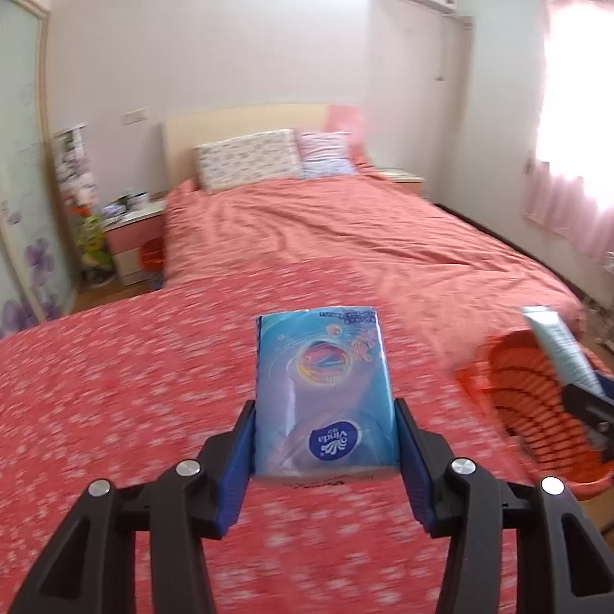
Is the part of the basket at pixel <514, 387> lost if only the left half of the frame is kept?
=> yes
Say someone nudges the basket at pixel <514, 387> straight toward the middle of the picture. Would it slide left or right?
=> left
